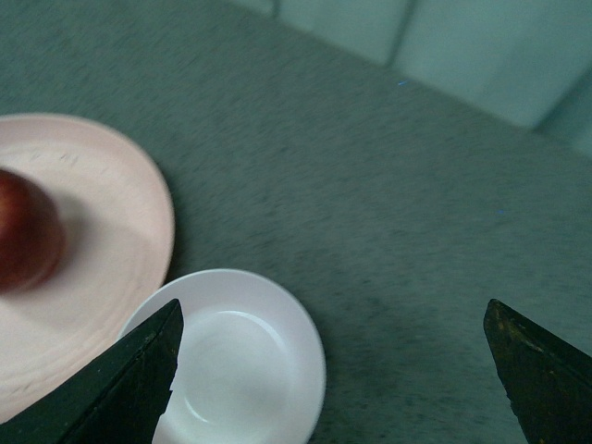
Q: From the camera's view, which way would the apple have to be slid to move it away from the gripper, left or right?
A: left
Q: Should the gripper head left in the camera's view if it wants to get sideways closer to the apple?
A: yes
